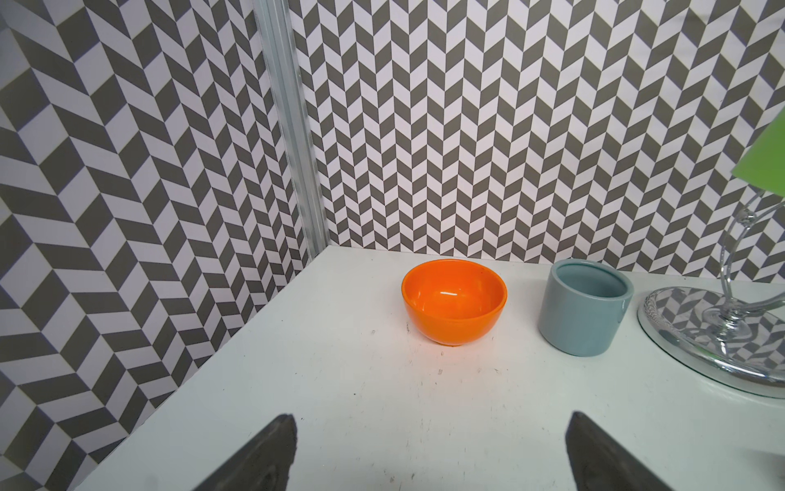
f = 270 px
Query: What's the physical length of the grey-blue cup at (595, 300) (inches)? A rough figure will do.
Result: 4 in
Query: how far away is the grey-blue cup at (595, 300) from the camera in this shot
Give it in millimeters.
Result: 266 mm
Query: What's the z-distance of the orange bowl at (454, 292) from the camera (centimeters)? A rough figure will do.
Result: 39 cm
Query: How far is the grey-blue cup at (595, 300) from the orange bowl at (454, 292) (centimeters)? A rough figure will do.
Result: 17 cm
